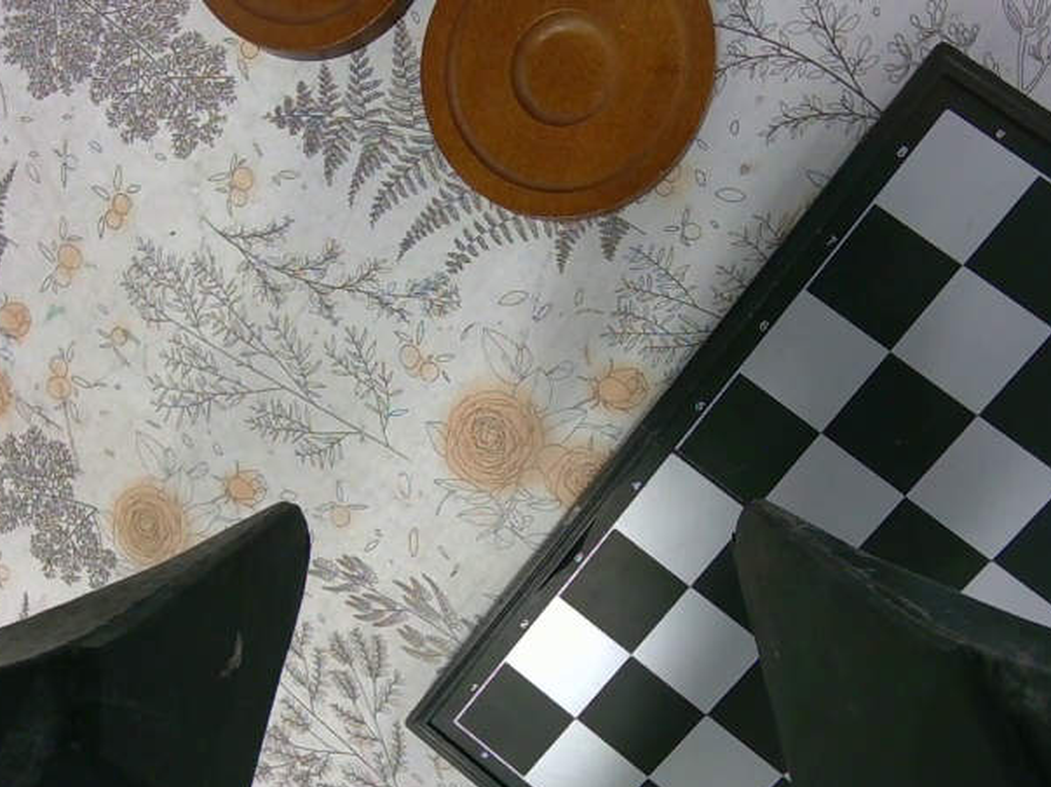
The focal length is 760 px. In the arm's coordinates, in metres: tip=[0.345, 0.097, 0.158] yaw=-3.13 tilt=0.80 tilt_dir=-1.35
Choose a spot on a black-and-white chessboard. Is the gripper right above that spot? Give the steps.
Black-and-white chessboard: at (966, 383)
Spot straight below the gripper: (608, 434)
Error right in the image ≈ 0.122 m
Error up in the image ≈ 0.021 m
Image right, in the arm's axes = (cos(yaw), sin(yaw)) = (cos(-3.13), sin(-3.13)) = (-1.000, -0.012)
Image up, in the arm's axes = (-sin(yaw), cos(yaw)) = (0.012, -1.000)
Move = error right * image right + error up * image up = 0.122 * (-1.000, -0.012) + 0.021 * (0.012, -1.000) = (-0.122, -0.022) m
New position = tip + move = (0.345, 0.097) + (-0.122, -0.022) = (0.223, 0.075) m
Distance to move = sqrt((-0.122)^2 + (-0.022)^2) = 0.124 m
Lined up (within 0.02 m)? 0.124 >= 0.02, so no
